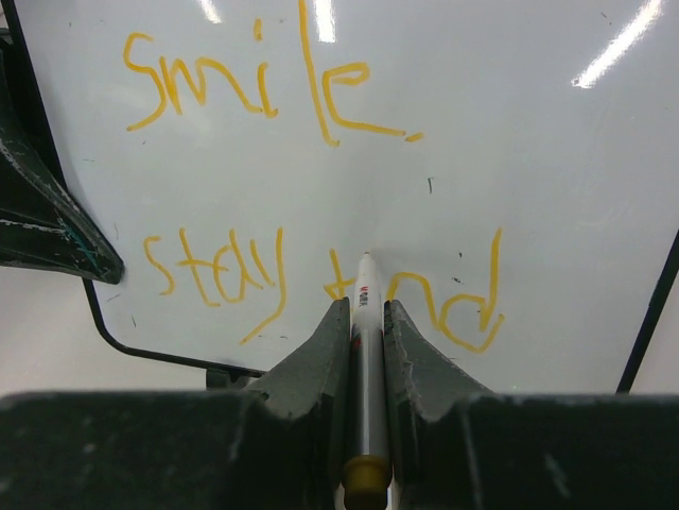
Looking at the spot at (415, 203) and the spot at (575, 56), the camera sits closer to the spot at (575, 56).
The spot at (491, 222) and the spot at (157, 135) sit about 7 inches from each other.
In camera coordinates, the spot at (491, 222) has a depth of 8 inches.
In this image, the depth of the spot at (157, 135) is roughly 9 inches.
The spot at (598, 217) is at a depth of 8 inches.
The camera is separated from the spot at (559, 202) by 8 inches.
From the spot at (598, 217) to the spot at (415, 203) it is 3 inches.
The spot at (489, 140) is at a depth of 8 inches.
